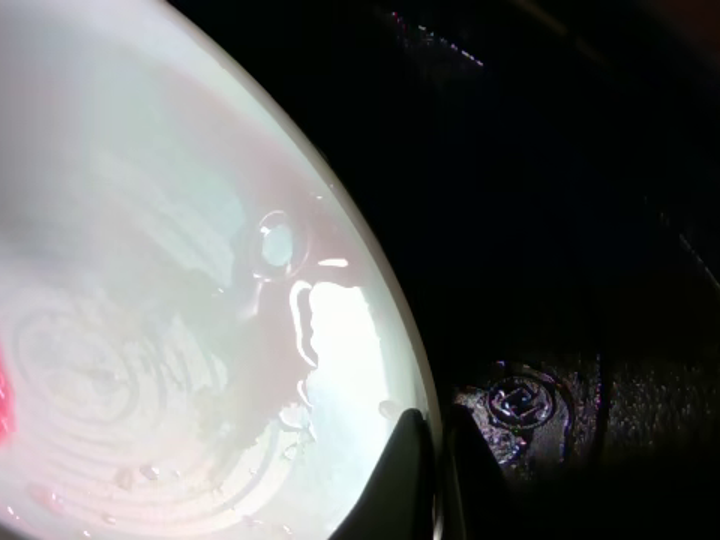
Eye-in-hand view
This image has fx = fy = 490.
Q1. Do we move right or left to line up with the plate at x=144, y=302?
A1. left

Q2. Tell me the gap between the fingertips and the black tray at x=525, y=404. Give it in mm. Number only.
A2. 23

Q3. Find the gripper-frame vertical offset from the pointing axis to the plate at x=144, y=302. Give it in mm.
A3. up 21

